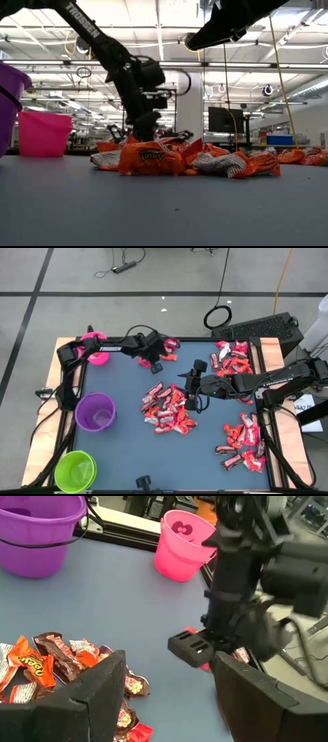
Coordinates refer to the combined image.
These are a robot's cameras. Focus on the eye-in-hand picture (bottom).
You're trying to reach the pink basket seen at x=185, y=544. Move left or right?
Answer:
My answer: right.
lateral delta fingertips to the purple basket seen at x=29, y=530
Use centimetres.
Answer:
That's 17.5 centimetres left.
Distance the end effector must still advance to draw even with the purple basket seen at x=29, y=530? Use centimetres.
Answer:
The purple basket seen at x=29, y=530: 22.6 centimetres.
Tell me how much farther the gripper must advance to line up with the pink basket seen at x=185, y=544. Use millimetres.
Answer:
Around 389 millimetres forward.
